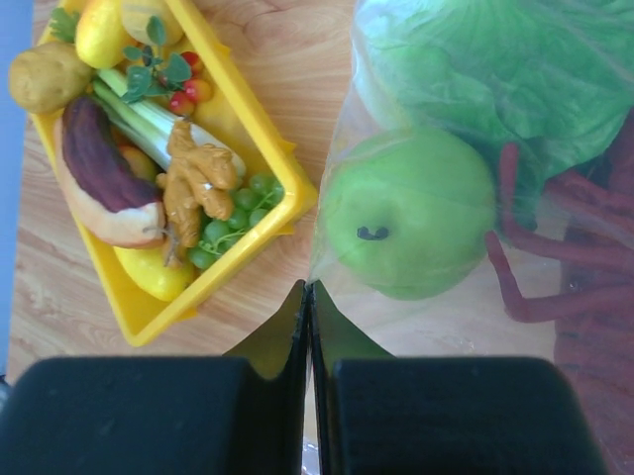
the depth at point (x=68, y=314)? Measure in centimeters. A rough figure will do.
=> ~54 cm
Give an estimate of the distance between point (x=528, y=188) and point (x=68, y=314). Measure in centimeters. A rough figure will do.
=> ~59 cm
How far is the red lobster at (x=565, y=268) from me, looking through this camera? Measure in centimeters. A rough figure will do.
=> ~25 cm
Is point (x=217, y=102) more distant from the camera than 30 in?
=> no
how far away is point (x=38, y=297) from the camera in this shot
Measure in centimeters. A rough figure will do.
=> ~58 cm
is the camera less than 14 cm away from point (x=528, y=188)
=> no
